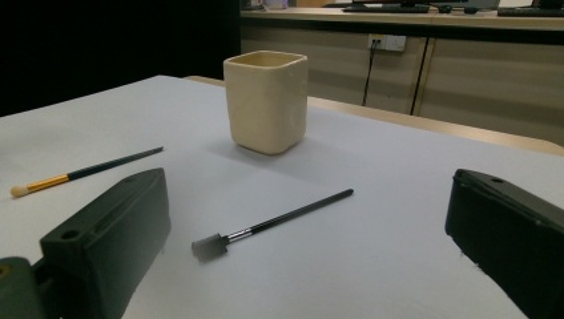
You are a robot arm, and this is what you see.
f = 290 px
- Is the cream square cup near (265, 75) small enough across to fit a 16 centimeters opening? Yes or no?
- Yes
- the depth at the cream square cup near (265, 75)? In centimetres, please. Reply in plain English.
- Seen from the camera, the cream square cup near (265, 75) lies at a depth of 30.3 centimeters.
